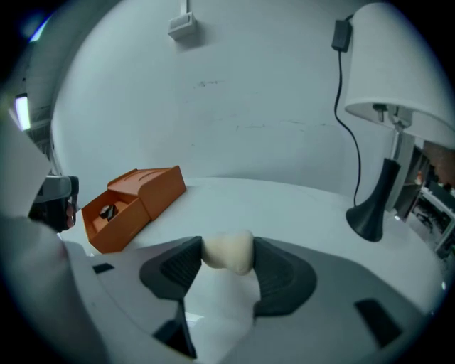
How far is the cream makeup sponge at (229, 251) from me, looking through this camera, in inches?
3.3 in.
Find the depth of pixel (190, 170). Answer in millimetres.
391 mm.
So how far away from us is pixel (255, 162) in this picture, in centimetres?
34.8 cm.
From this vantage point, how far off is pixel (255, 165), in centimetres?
35.2 cm.
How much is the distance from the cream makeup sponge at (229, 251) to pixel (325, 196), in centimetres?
28.7 cm.
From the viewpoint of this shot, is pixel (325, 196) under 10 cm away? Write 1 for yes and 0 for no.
0
